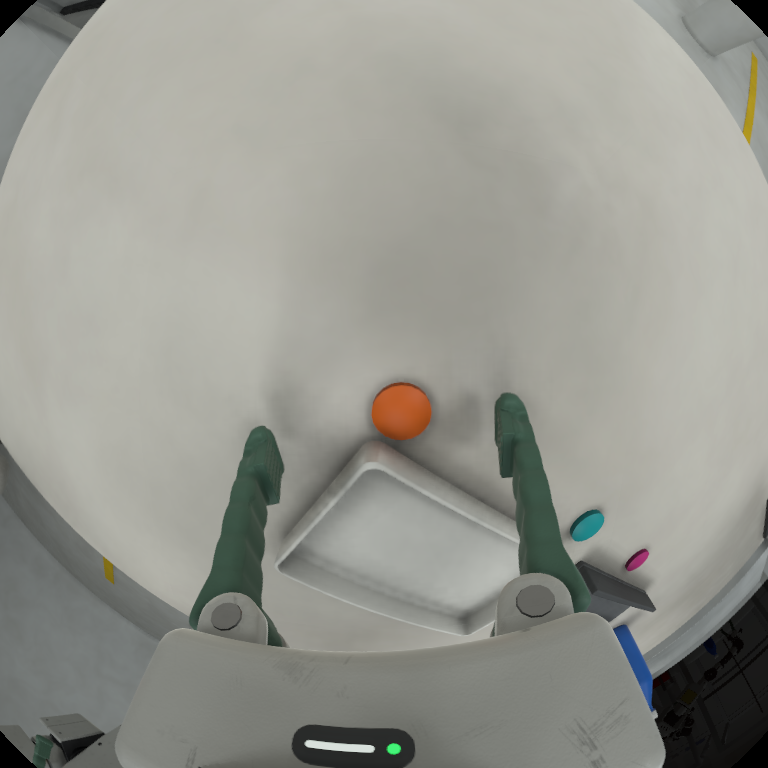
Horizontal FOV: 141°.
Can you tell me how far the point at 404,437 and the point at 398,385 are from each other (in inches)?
1.31

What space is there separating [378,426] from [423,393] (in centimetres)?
3.3

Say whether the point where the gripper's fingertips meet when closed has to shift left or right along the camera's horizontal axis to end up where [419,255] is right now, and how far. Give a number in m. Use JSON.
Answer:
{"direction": "right", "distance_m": 0.019}

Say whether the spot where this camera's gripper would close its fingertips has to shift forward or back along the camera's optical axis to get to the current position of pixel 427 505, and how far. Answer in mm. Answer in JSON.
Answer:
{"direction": "forward", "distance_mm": 37}

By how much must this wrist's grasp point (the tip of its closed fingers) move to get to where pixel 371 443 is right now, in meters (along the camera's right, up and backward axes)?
(-0.008, -0.007, -0.015)

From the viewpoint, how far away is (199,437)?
20.0 cm

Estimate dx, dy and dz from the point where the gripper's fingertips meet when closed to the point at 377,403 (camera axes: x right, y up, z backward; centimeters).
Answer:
(-0.4, 1.8, -0.7)

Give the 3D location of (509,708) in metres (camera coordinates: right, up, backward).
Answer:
(0.019, -0.050, -0.026)

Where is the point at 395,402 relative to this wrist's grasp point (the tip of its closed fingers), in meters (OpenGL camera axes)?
(0.006, 0.019, -0.004)

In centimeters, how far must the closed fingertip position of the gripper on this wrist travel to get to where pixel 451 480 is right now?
6.9

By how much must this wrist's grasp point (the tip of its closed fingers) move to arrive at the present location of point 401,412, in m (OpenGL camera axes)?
(0.010, 0.013, -0.005)

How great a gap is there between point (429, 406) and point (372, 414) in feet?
0.112

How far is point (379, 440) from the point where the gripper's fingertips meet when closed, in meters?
0.024

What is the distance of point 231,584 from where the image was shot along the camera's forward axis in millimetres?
71

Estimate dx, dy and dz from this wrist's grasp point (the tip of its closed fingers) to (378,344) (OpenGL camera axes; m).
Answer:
(-0.003, 0.052, -0.002)

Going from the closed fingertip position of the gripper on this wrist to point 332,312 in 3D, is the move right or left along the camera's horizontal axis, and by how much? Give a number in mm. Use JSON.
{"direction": "left", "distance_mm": 29}

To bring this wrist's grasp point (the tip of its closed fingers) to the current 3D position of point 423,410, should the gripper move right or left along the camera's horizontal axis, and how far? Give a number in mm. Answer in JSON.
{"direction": "right", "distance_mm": 23}

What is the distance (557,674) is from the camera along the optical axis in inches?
1.15

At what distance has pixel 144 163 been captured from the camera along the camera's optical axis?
13.3cm

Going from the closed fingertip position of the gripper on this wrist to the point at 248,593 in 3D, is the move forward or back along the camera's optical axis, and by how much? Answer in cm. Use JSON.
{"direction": "back", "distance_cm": 9.8}
